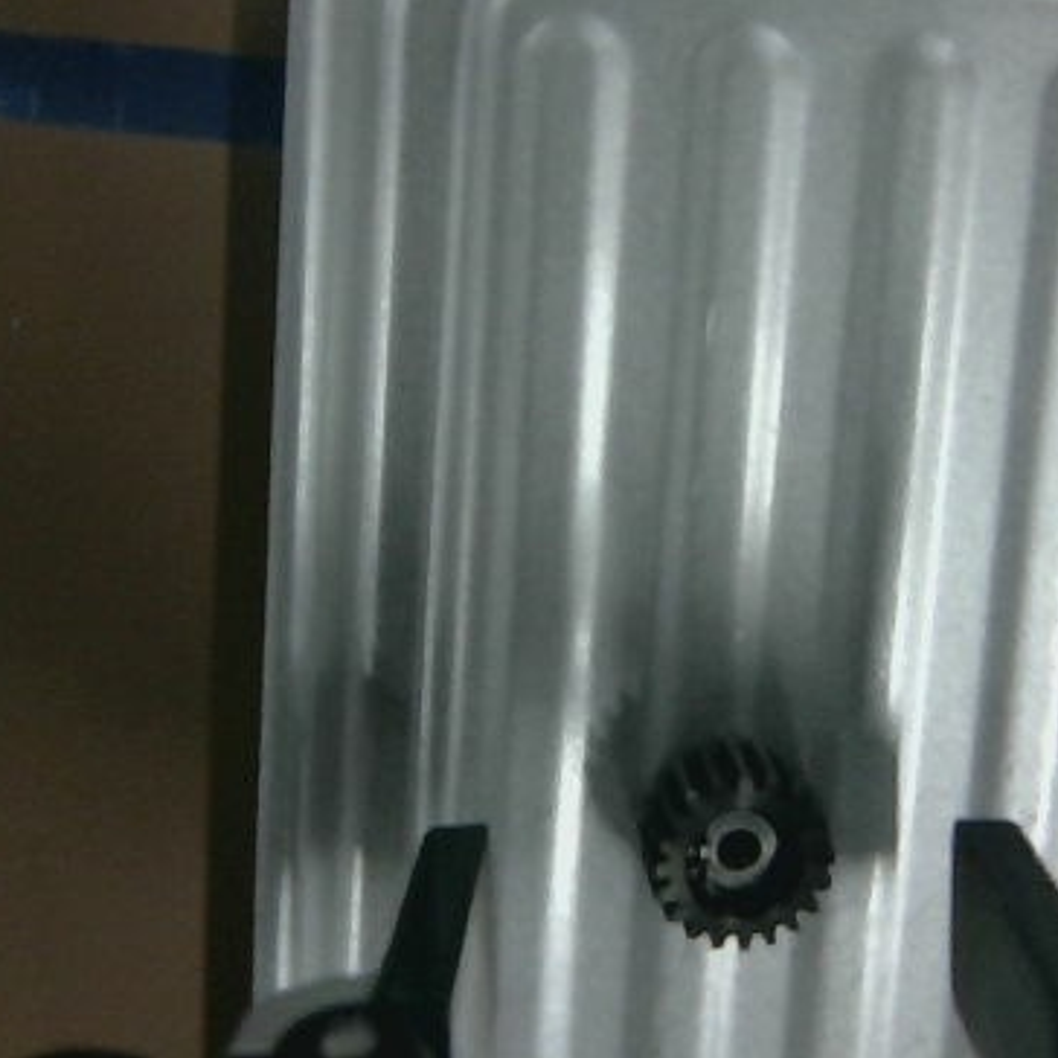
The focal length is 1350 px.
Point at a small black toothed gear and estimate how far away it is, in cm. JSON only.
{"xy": [733, 829], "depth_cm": 15.8}
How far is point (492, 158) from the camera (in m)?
0.16
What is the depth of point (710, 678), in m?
0.16
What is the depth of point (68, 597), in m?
0.16
